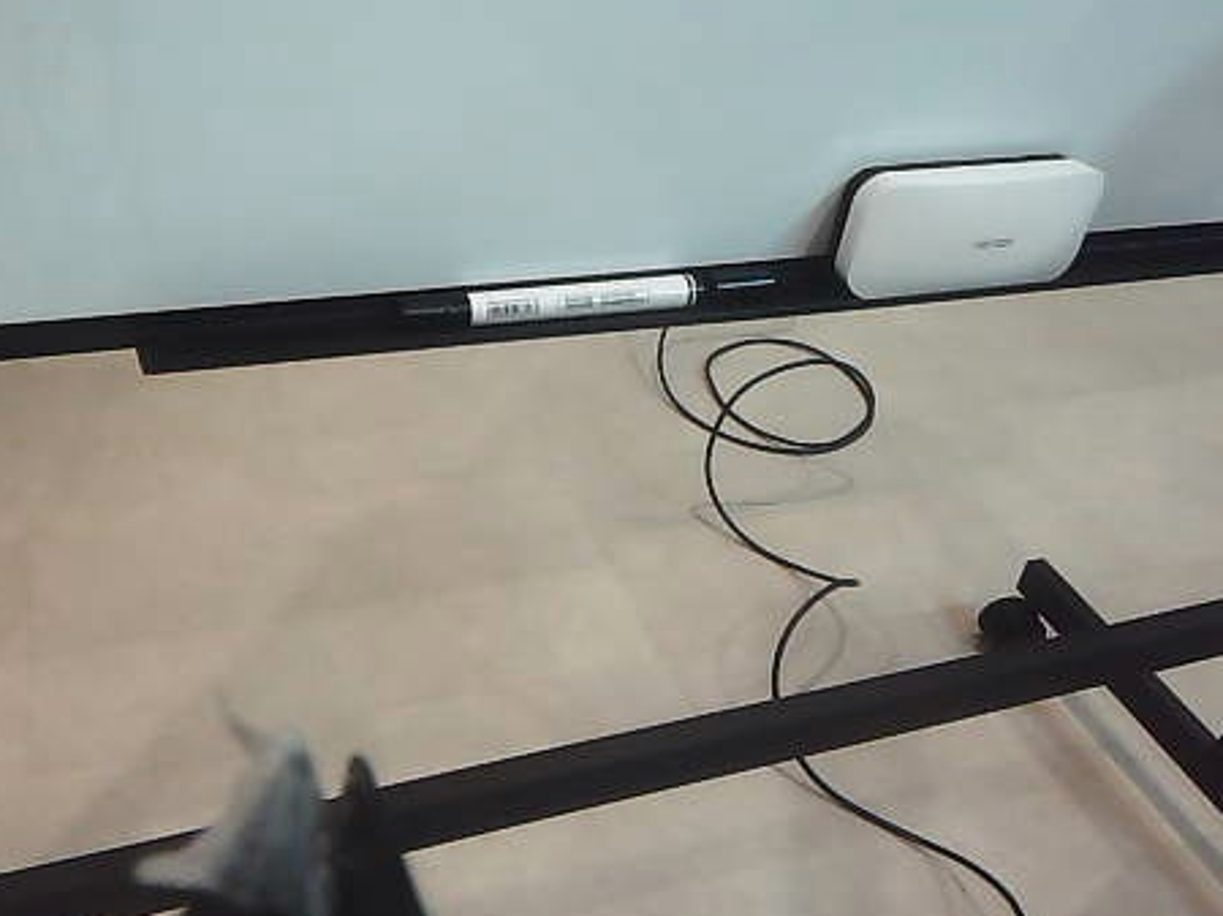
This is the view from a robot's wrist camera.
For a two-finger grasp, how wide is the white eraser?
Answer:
6.3 centimeters
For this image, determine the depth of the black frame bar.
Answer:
79.5 centimeters
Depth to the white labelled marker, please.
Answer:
54.0 centimeters
